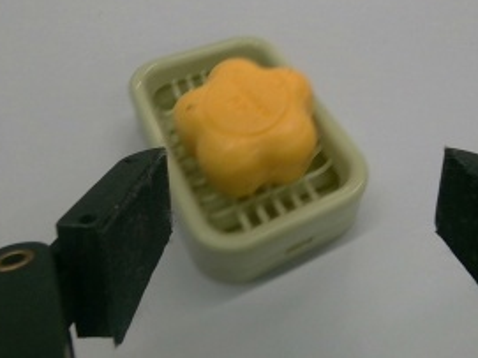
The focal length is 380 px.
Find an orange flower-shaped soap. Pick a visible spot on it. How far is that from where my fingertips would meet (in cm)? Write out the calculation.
Where the fingertips would meet: pixel (297, 171), depth ≈ 11.2 cm
Orange flower-shaped soap: pixel (242, 119), depth ≈ 16.2 cm
Forward = object depth - fingertip depth = 16.2 - 11.2 = 5.0 cm
Right of the fingertips ≈ -1.9 cm
Down from the fingertips ≈ -1.9 cm
Total distance = √(forward² + right² + down²) = √(5.0² + (-1.9)² + (-1.9)²) = 5.7 cm
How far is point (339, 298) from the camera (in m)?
0.163
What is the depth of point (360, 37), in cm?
27.8
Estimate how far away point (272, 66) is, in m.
0.218
